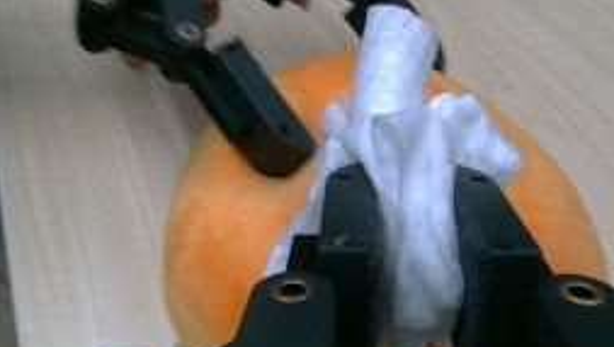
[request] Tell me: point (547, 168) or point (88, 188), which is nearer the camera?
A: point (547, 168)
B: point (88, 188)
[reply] A: point (547, 168)
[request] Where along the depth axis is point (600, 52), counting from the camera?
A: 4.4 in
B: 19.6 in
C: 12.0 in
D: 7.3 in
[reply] C: 12.0 in
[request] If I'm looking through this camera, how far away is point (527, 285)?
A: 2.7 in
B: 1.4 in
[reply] A: 2.7 in
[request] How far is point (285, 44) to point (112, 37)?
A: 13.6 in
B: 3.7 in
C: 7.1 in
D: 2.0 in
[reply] C: 7.1 in
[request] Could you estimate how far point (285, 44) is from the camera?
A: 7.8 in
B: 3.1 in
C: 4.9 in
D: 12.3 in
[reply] D: 12.3 in
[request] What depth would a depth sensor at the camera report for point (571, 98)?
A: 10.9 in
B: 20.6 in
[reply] A: 10.9 in
